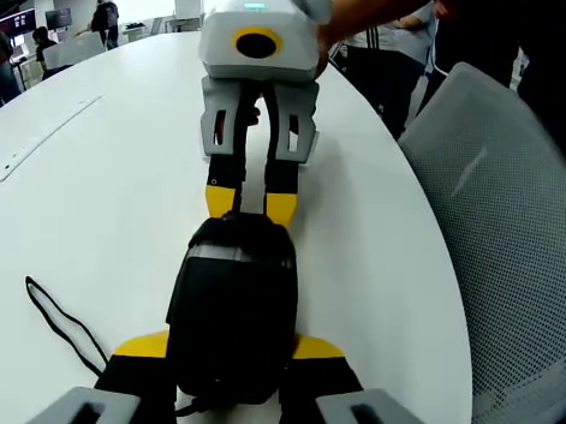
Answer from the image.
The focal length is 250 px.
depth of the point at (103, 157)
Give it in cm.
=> Its depth is about 24.6 cm.
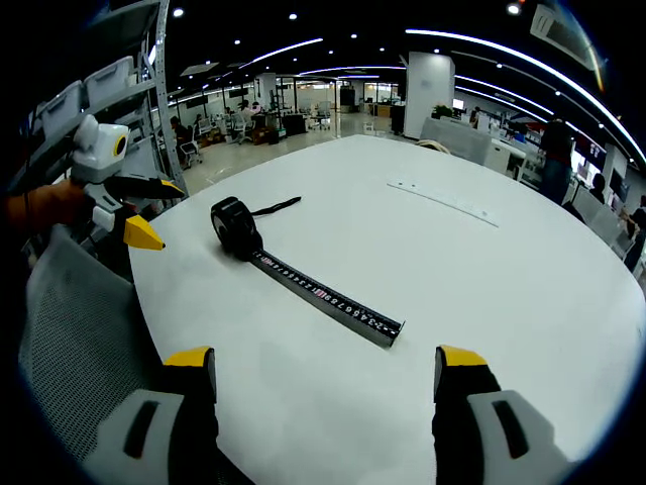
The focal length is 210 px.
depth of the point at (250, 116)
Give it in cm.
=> Its depth is about 413.6 cm.
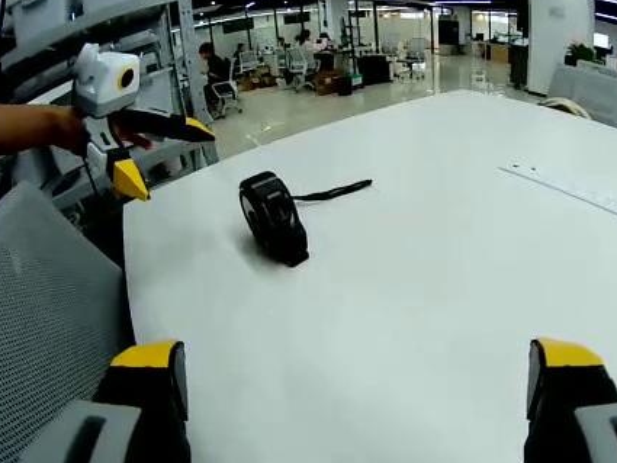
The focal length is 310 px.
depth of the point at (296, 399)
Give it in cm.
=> Its depth is about 20.9 cm.
